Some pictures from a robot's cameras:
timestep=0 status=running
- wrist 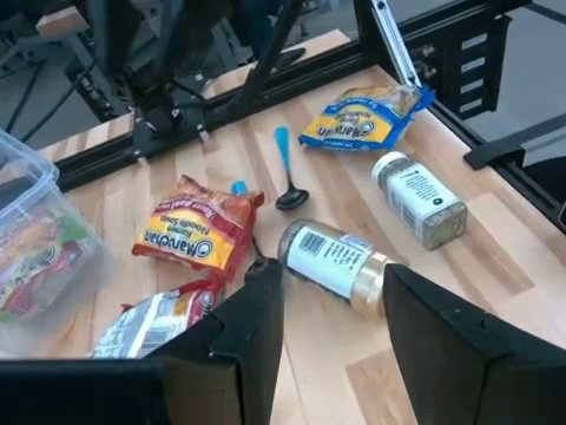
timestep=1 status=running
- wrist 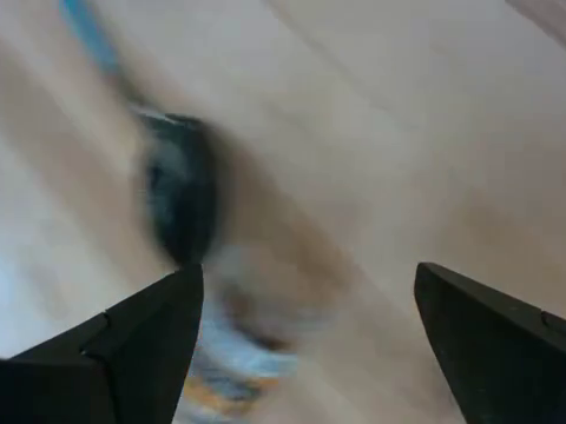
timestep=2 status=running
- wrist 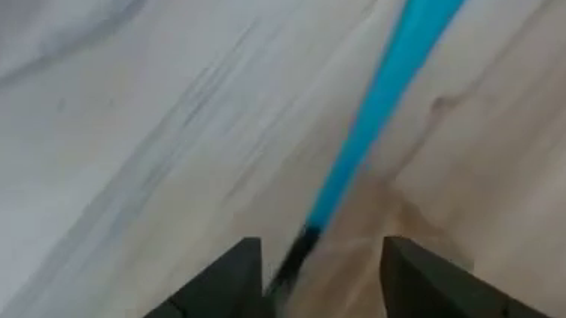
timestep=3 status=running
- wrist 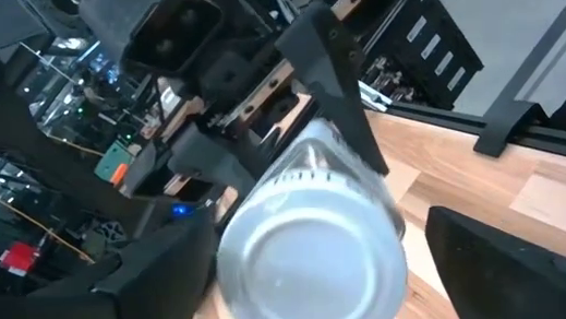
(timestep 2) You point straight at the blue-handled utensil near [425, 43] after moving 2.6 centimeters to the right and 4.4 centimeters up.
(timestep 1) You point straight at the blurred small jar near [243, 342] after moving 2.5 centimeters to the left and 4.4 centimeters down.
